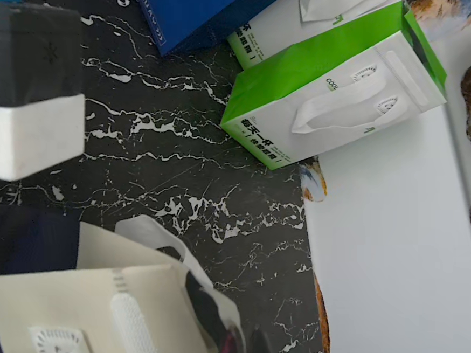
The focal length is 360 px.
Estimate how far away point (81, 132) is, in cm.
12.0
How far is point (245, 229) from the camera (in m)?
0.511
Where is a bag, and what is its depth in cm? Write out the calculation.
Location: (351, 81)
Endpoints: (227, 132), (430, 49)
Size in pixels = sqrt((430 - 227)^2 + (132 - 49)^2) = 219 px
Actual size: about 26.6 cm
Distance from the camera = focal length * actual size / size in pixels = 360 * 26.6 / 219 = 43.7 cm
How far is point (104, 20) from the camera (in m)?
0.424
